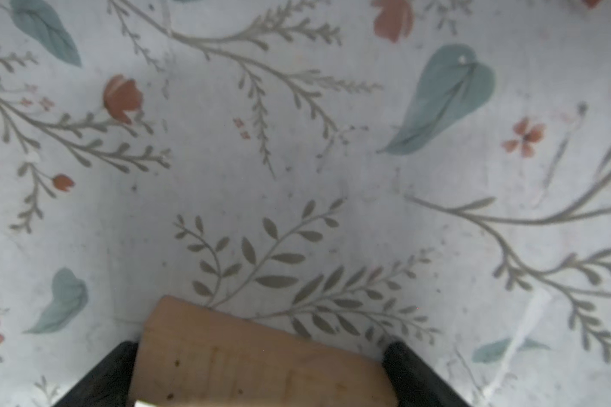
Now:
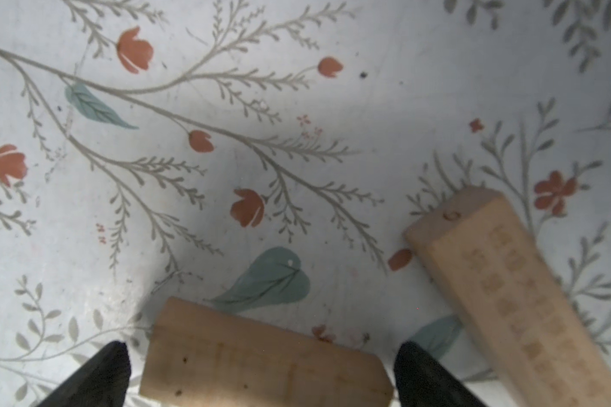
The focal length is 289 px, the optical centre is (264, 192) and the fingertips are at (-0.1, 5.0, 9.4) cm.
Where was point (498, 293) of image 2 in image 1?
out of view
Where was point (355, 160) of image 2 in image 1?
out of view
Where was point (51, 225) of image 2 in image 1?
[186, 145]
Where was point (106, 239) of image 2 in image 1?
[249, 133]
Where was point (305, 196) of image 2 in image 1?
out of view
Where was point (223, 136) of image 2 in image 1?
out of view
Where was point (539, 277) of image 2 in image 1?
out of view
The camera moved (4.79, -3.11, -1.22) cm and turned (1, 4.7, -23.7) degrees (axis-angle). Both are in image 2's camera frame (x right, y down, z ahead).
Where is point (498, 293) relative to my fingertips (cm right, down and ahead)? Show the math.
Match in image 1: out of view, so can't triangulate
Depth by eye ≈ 8.3 cm
Right of the camera ≈ 6.7 cm
Down from the camera ≈ 2.7 cm
Offset = (right, down, depth) - fingertips = (6.7, 2.7, 8.3) - (-0.1, 5.0, 9.4) = (6.8, -2.3, -1.1) cm
Between the fingers? no
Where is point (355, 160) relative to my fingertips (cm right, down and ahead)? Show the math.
Match in image 1: out of view, so can't triangulate
Depth by eye ≈ 9.1 cm
Right of the camera = (x - centre x) × depth / focal length = (355 - 264) × 9.1 / 289 = 2.9 cm
Down from the camera = (y - centre y) × depth / focal length = (160 - 192) × 9.1 / 289 = -1.0 cm
Offset = (right, down, depth) - fingertips = (2.9, -1.0, 9.1) - (-0.1, 5.0, 9.4) = (3.0, -6.0, -0.3) cm
Between the fingers? no
